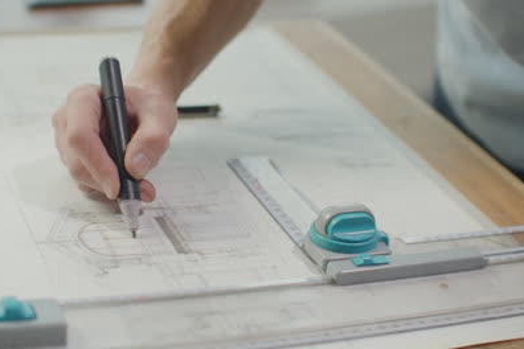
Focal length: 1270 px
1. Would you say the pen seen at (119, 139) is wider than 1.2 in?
no
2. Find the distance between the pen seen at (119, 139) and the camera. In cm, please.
around 88.5 cm
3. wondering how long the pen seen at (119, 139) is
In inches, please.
around 5.0 in
